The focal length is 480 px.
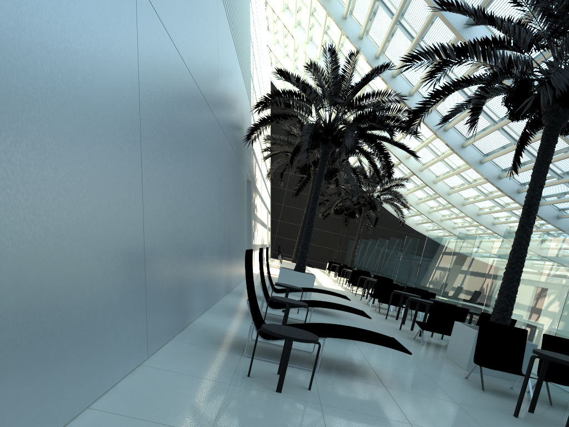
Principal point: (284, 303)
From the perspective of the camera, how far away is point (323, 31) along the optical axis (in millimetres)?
21293

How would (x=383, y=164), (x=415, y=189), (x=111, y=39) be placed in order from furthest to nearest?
(x=415, y=189) > (x=383, y=164) > (x=111, y=39)

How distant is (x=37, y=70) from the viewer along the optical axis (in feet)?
8.14

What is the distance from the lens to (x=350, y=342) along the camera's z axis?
7.78m

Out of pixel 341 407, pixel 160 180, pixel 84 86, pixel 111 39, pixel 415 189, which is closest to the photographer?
pixel 84 86

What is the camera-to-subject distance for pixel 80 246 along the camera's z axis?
118 inches

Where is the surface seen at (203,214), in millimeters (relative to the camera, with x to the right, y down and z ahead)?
(-1239, -1368, 7422)

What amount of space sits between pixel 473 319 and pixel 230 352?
8467 mm

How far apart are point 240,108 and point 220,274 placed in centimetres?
604

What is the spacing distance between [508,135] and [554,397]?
39.1ft

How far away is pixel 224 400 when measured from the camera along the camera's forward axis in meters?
3.83

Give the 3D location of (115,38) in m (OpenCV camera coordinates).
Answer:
(-1.26, -1.97, 3.60)

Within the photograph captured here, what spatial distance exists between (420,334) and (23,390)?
30.2 feet

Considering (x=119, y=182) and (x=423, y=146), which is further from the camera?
(x=423, y=146)

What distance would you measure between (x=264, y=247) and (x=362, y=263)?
22.1 feet

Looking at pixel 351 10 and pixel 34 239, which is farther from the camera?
pixel 351 10

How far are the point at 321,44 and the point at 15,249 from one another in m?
23.7

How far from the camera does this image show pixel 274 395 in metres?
4.24

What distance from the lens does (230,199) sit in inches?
433

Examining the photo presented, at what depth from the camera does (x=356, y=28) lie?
1849cm

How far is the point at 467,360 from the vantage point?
303 inches

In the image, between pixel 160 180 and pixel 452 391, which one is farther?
pixel 452 391

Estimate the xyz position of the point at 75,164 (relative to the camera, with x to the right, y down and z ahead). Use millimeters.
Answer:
(-1264, -844, 2935)
